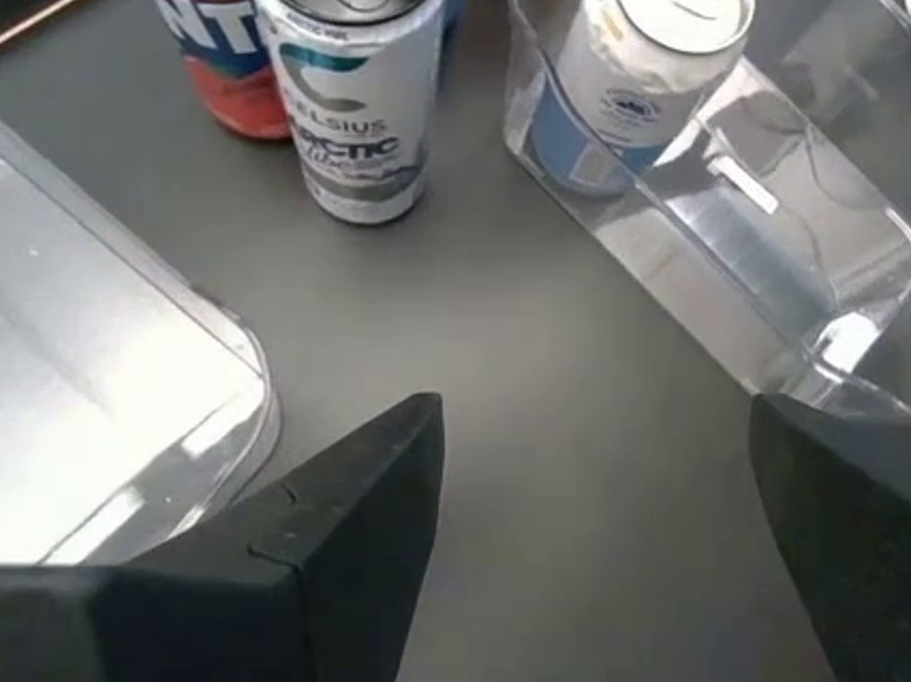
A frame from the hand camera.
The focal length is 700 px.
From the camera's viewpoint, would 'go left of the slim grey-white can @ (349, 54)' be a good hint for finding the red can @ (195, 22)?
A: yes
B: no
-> A
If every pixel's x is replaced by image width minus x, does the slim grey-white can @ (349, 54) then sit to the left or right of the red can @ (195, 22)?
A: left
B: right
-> A
